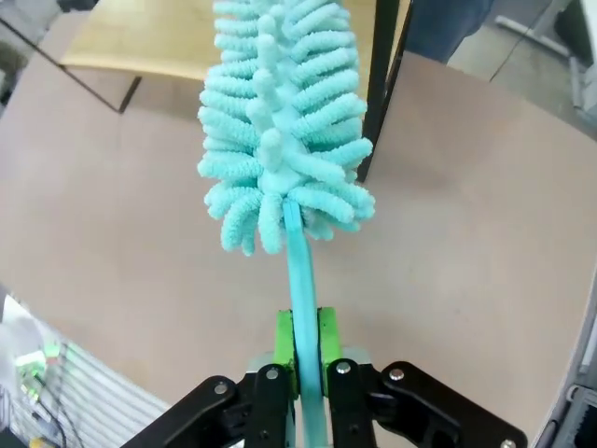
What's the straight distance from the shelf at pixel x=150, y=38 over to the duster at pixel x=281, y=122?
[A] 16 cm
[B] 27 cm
B
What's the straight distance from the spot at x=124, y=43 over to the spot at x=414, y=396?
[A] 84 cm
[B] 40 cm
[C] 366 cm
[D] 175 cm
B
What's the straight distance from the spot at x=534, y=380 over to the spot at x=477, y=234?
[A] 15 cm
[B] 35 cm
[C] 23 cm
C
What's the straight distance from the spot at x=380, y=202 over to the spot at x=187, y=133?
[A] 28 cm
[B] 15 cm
A
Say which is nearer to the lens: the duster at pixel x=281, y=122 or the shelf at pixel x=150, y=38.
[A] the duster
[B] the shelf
A
